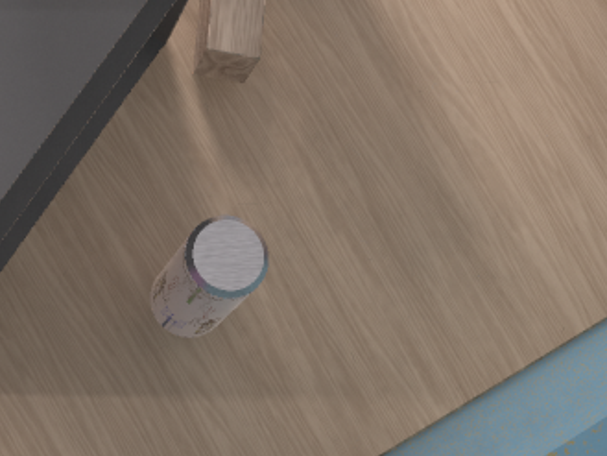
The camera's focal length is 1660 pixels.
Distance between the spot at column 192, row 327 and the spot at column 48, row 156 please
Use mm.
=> 184
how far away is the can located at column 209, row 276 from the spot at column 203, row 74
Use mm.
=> 223
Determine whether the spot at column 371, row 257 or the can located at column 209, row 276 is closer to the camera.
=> can located at column 209, row 276
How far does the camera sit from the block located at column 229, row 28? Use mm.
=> 1153
